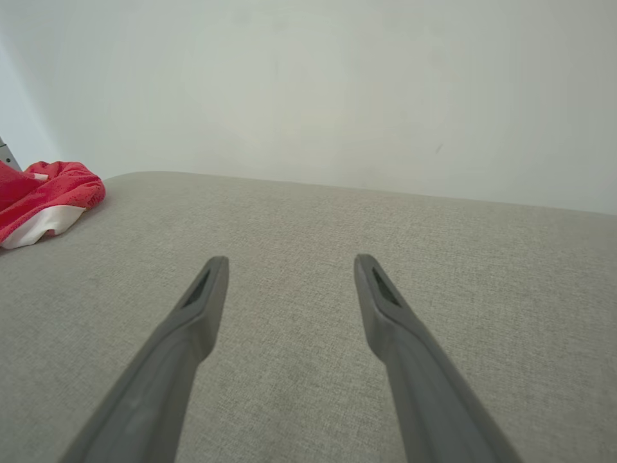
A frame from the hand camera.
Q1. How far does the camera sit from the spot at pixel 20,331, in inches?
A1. around 8.7 inches

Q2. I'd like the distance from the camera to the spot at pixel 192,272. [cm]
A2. around 24.6 centimeters

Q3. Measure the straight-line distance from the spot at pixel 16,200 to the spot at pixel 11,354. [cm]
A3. around 24.3 centimeters

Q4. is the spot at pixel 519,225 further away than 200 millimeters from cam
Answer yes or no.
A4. yes

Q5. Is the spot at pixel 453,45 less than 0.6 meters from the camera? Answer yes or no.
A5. yes

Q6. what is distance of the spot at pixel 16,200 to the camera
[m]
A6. around 0.359 meters

